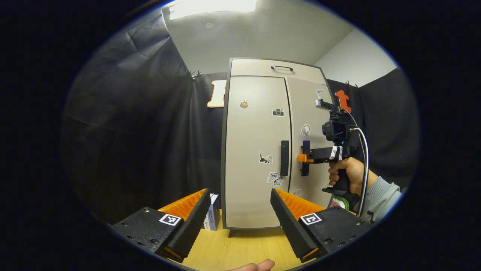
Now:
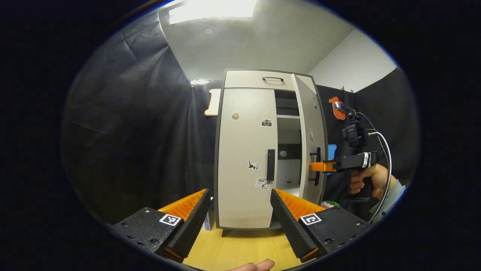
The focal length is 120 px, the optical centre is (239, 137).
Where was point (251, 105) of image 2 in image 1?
[261, 93]
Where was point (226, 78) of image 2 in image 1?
[232, 67]
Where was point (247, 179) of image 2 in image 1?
[257, 174]
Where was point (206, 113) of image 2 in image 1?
[208, 104]
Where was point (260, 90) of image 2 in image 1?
[269, 78]
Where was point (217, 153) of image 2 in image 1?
[224, 145]
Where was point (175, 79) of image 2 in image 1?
[176, 70]
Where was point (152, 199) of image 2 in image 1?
[152, 198]
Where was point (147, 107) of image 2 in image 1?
[146, 98]
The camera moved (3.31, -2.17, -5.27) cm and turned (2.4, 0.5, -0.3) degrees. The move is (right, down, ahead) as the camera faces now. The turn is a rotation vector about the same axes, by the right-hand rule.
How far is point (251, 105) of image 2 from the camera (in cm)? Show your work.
Same point in image 1: (261, 93)
Lens distortion: too large to triangulate
Depth ≈ 53.6 cm
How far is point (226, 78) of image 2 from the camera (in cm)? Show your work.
Same point in image 1: (232, 67)
Lens distortion: too large to triangulate
Depth ≈ 58.5 cm
